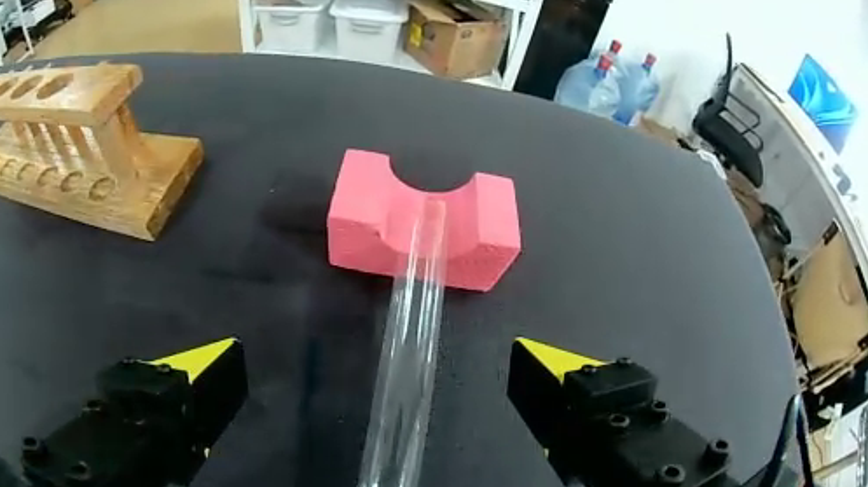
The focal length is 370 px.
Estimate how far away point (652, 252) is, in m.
0.212
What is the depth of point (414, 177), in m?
0.220
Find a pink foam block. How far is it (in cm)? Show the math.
Location: (362, 222)
Edges: (331, 205), (519, 240)
Size in the image = √((519 − 331)² + (240 − 205)²) = 191 px
Physical size ≈ 7.9 cm
Depth = focal length × physical size ÷ size in the image = 370 × 7.9 ÷ 191 = 15.3 cm
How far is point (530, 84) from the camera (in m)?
1.601
